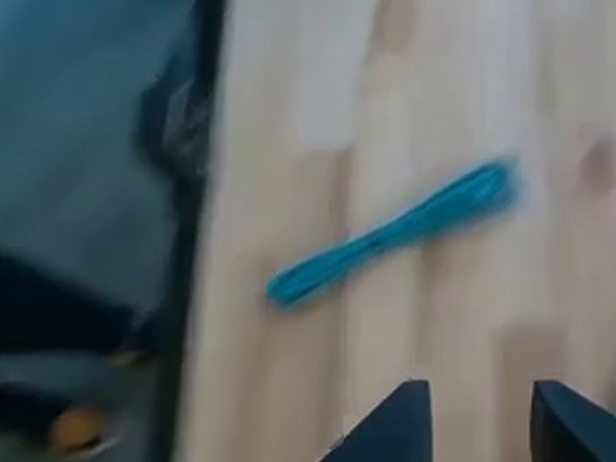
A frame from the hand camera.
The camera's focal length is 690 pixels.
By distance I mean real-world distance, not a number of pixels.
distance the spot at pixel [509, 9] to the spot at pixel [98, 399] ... 117.7 centimetres.
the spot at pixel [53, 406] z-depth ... 133.6 centimetres.
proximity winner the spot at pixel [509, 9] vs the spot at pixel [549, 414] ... The spot at pixel [549, 414].
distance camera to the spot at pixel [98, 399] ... 139.2 centimetres.
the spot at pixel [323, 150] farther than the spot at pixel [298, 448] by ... 6.8 centimetres.
